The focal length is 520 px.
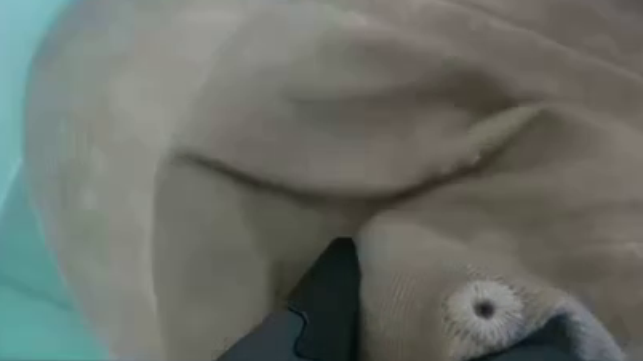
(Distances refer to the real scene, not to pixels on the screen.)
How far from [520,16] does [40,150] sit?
0.466 feet

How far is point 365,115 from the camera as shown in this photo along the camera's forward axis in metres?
0.133

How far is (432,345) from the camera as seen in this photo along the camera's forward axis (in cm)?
6.8

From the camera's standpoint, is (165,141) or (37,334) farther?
(37,334)

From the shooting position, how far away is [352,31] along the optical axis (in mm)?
133

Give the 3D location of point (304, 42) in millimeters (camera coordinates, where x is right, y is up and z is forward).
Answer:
(-4, 36, 135)

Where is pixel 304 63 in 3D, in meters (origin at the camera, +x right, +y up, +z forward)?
(-0.004, 0.031, 0.134)

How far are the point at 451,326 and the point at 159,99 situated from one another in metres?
0.107

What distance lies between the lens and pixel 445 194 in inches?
4.93

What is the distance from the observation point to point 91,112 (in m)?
0.149

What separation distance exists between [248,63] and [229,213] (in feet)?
0.134

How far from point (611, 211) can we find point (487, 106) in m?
0.038

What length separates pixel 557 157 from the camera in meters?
0.127

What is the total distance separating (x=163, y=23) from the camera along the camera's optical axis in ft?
0.513

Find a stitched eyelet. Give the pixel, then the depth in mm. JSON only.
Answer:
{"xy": [488, 307], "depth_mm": 72}

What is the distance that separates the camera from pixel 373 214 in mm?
127

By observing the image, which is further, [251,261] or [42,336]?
[42,336]

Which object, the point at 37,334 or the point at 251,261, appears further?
the point at 37,334
